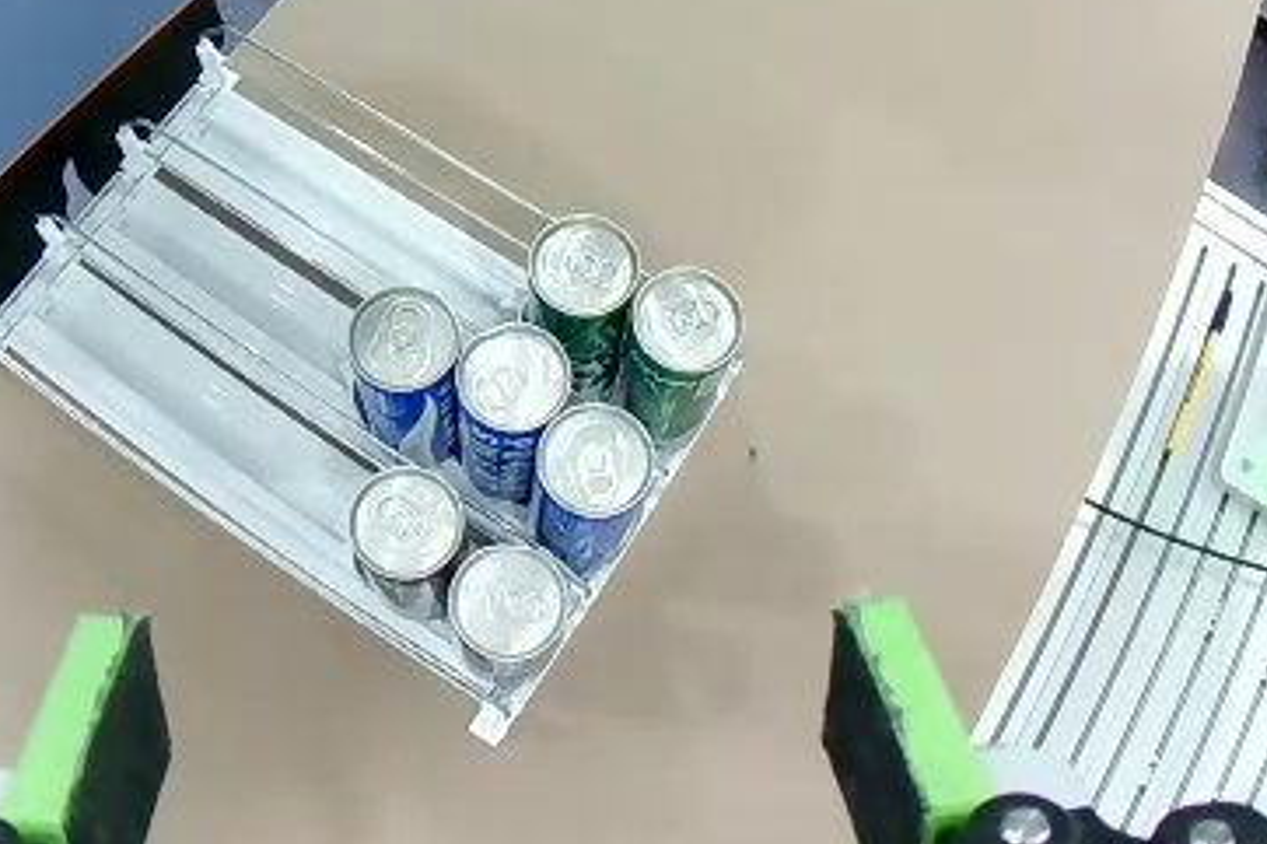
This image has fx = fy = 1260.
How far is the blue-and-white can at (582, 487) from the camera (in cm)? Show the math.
Actual span ~ 4.7 cm
Opposite edges: (536, 476), (642, 502)
Span in pixels = sqrt((642 - 536)**2 + (502 - 476)**2) = 109 px
Distance = focal length * actual span / span in pixels = 1260 * 4.7 / 109 = 54.3 cm
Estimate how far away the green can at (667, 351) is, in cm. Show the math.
Actual span ~ 4.6 cm
Opposite edges: (632, 333), (722, 379)
Span in pixels = sqrt((722 - 632)**2 + (379 - 333)**2) = 101 px
Distance = focal length * actual span / span in pixels = 1260 * 4.6 / 101 = 57.4 cm
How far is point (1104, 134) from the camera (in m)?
0.785
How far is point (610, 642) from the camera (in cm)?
64.4
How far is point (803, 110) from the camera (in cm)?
78.5
